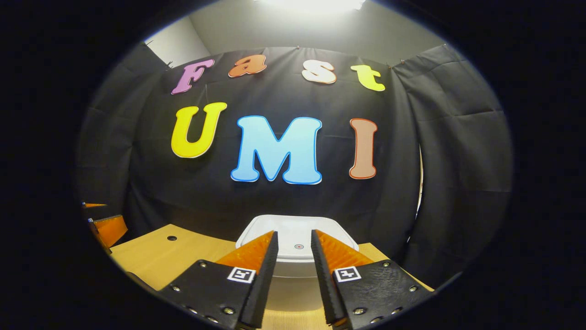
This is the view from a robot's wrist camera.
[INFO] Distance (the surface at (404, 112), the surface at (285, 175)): 30.0 in
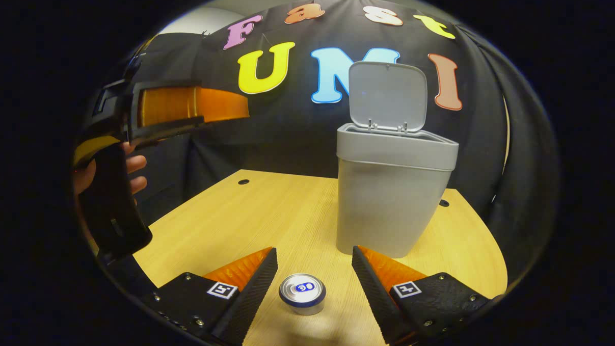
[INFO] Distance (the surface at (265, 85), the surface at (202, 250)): 28.1 in
